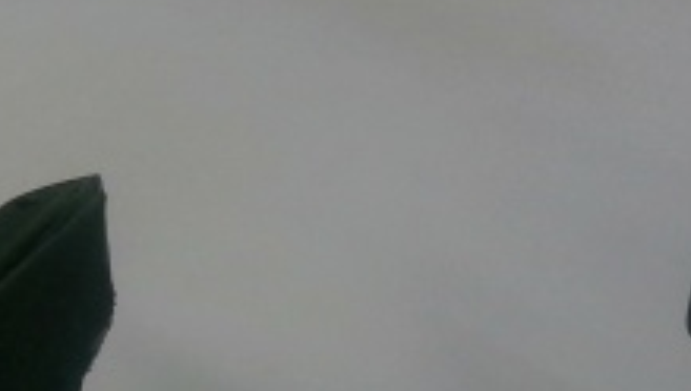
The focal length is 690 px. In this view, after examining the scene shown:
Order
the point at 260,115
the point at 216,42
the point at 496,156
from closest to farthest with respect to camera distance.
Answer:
the point at 496,156
the point at 260,115
the point at 216,42

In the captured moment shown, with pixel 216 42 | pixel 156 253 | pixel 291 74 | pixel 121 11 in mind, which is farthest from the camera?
pixel 121 11

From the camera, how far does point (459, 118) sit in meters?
0.279

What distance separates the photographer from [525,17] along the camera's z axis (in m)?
0.347

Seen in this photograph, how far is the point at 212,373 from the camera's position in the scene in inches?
7.44

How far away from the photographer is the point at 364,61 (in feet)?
1.032

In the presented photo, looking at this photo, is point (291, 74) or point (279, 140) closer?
point (279, 140)

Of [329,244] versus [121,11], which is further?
[121,11]

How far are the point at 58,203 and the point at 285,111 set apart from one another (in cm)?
21.0

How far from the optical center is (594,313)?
8.02 inches

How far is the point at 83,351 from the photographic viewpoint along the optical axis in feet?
0.264

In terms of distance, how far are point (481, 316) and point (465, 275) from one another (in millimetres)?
16

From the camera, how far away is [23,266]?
0.067 metres

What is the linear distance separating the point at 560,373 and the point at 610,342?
0.020 metres

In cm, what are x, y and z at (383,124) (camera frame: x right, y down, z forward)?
(1.5, -2.9, 27.7)

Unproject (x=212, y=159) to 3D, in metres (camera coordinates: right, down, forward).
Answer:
(-0.051, -0.014, 0.260)

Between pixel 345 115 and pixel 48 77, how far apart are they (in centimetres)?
14.0

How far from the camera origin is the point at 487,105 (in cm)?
28.7

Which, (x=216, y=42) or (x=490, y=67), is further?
(x=216, y=42)

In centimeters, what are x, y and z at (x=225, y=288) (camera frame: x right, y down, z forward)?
(-3.7, 2.9, 21.2)

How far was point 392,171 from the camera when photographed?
0.833ft

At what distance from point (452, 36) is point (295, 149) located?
116 millimetres

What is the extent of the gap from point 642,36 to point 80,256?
1.039 ft
